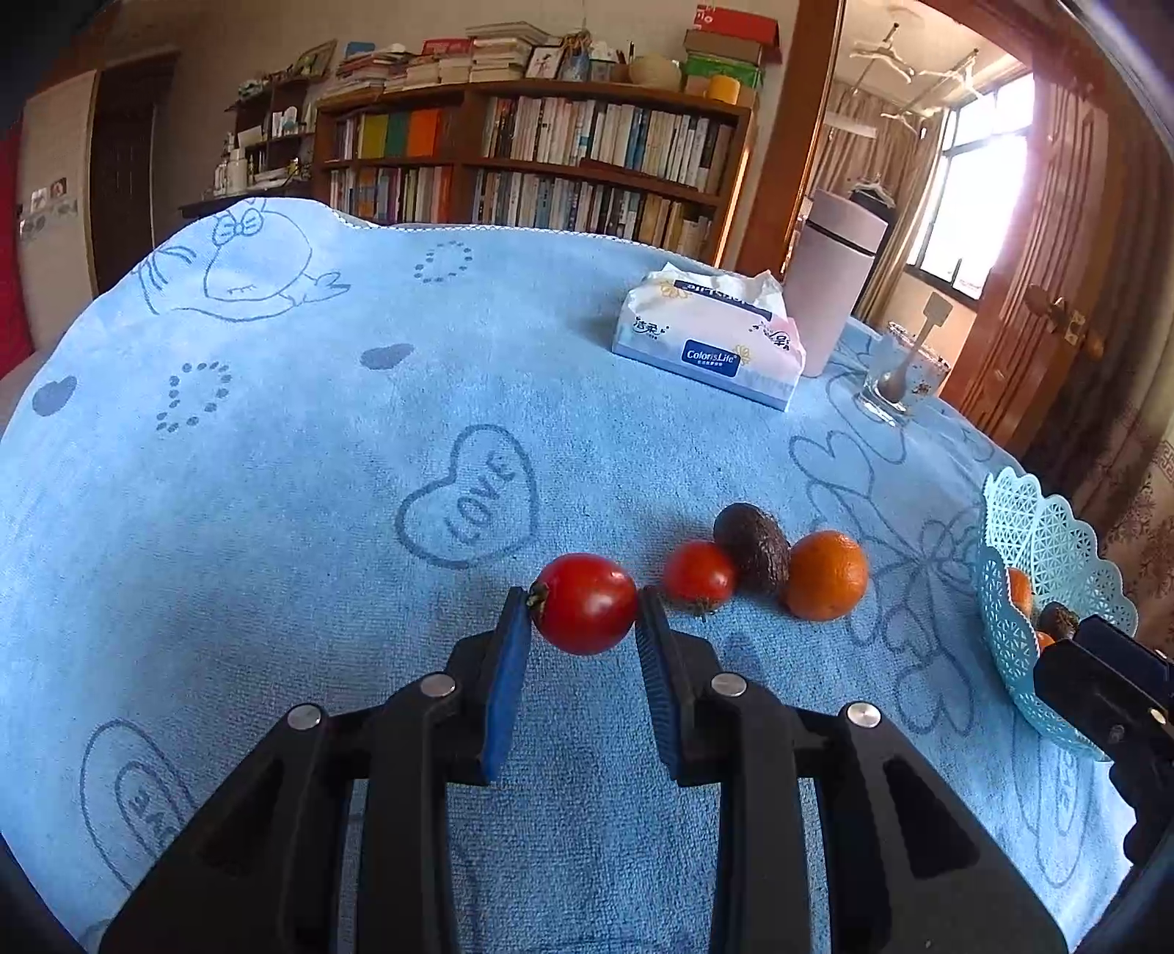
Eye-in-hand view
(1) Planning a pinch grasp on the red tomato located at <580, 597>: how wide is it in mm? Tell me briefly.
Solution: Best guess: 28 mm.
(2) how far away is the red tomato located at <580, 597> from the wooden bookcase located at <458, 150>
Report lengths in mm. Tell me briefly.
Solution: About 1517 mm apart.
(3) Of the two, the wooden bookcase located at <458, 150> and the blue cloth located at <246, 518>, which is closest to the camera? Tell me briefly.
Solution: That would be the blue cloth.
(4) What is the distance between the camera and the red tomato located at <580, 597> in mm? Tell me briefly.
Solution: Looks like 111 mm.
(5) Tell me the distance from the viewpoint to the dark avocado located at <748, 534>. Report lengths in mm. Tell me briefly.
Solution: That's 157 mm.
